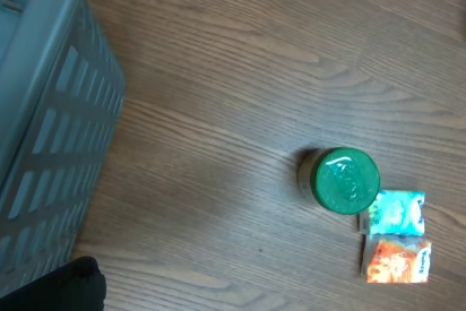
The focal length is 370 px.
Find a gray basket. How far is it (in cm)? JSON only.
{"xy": [22, 76], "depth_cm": 13.3}
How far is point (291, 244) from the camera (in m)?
0.428
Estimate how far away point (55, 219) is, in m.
0.271
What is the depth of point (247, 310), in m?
0.419
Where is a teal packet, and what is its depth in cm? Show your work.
Pixel: (393, 216)
Edges: (391, 234), (392, 191)
Size in the image = √((392 - 391)² + (234 - 191)²) = 43 px
Actual size ≈ 4.8 cm
Distance from the camera = focal length · actual size / size in the image = 370 · 4.8 / 43 = 41.3 cm
